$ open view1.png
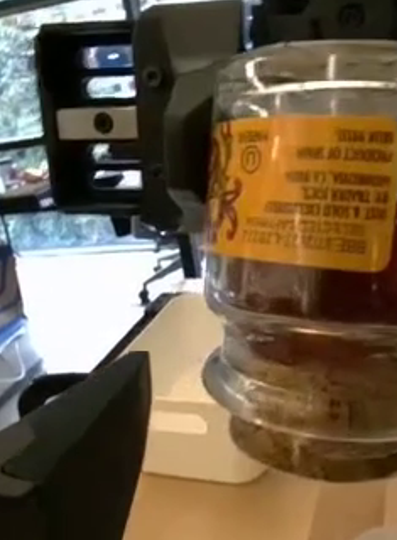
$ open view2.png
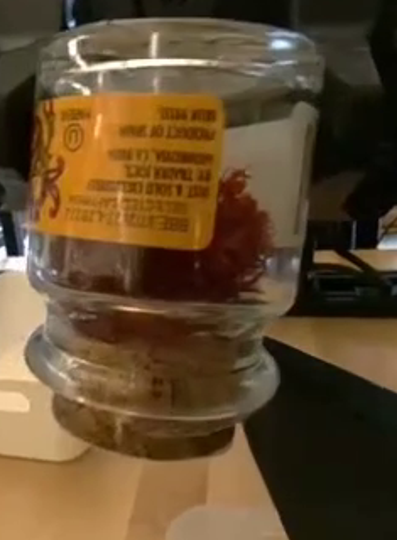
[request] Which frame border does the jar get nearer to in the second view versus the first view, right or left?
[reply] left
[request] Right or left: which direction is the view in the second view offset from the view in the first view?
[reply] right
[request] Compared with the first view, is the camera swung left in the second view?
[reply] no
